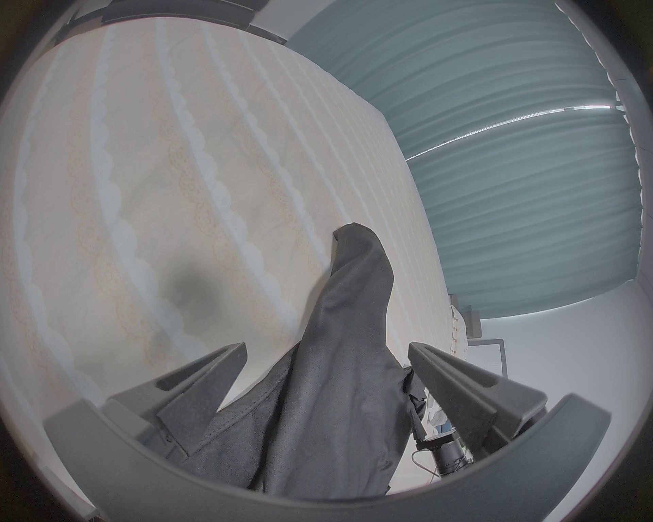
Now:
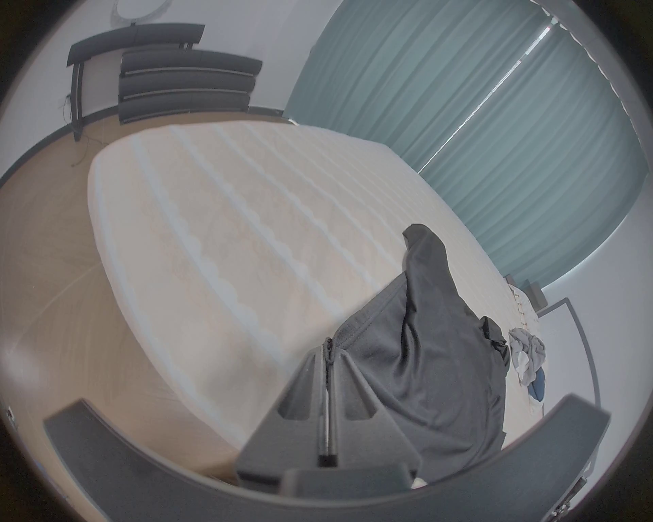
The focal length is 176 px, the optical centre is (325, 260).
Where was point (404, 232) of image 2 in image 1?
[336, 233]
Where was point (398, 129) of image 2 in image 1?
[405, 104]
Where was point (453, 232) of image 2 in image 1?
[418, 239]
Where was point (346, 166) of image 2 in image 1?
[291, 99]
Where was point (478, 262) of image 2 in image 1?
[432, 281]
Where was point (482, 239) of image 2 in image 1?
[444, 251]
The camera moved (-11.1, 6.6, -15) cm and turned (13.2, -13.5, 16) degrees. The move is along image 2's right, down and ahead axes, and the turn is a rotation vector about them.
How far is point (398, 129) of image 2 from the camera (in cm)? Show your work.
Match in image 1: (405, 104)
Lens distortion: too large to triangulate
Estimated depth ≈ 120.3 cm
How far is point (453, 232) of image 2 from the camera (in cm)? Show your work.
Match in image 1: (418, 239)
Lens distortion: too large to triangulate
Estimated depth ≈ 66.8 cm
